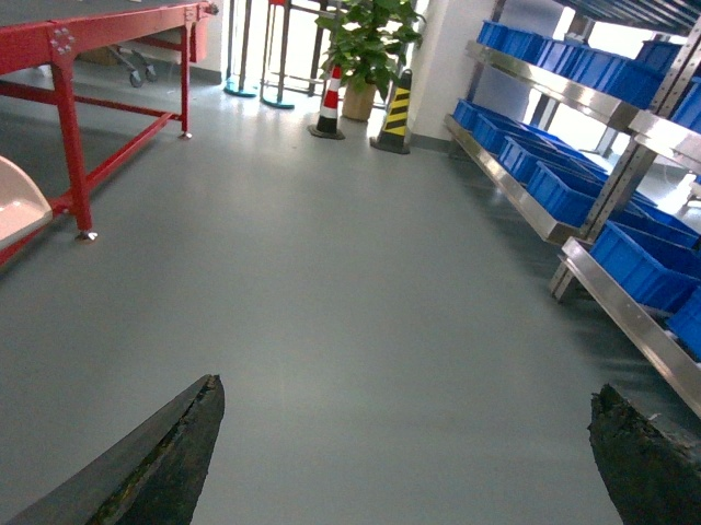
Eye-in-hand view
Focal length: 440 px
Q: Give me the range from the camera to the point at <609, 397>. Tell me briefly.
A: Along the camera's viewing axis, the point at <609, 397> is 4 in out.
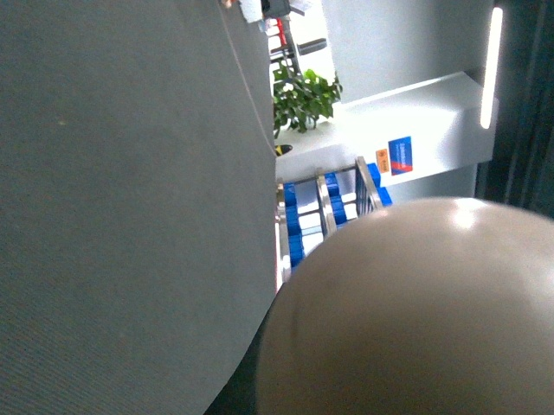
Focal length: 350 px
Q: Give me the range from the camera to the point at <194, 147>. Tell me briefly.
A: Along the camera's viewing axis, the point at <194, 147> is 22 in out.
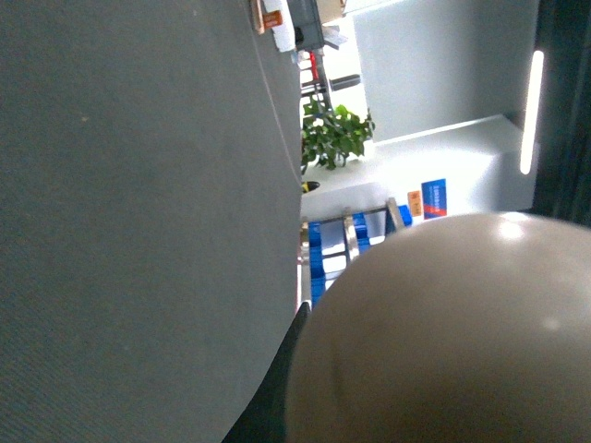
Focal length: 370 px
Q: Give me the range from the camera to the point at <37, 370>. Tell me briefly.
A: Along the camera's viewing axis, the point at <37, 370> is 8 in out.
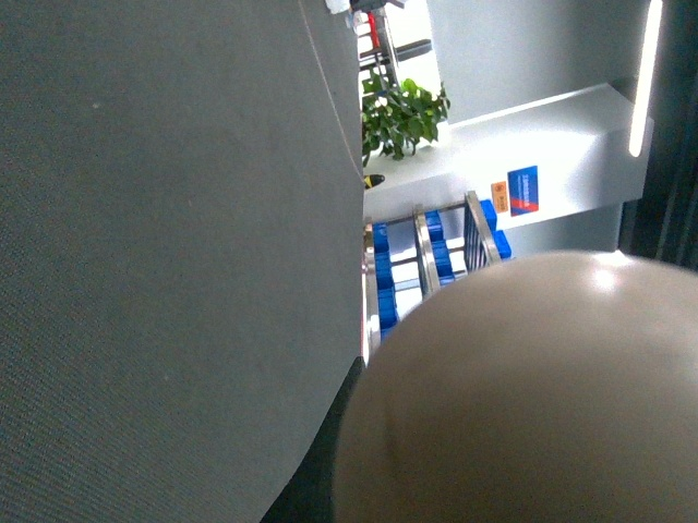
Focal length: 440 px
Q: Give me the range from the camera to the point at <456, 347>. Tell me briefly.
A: Along the camera's viewing axis, the point at <456, 347> is 3 in out.
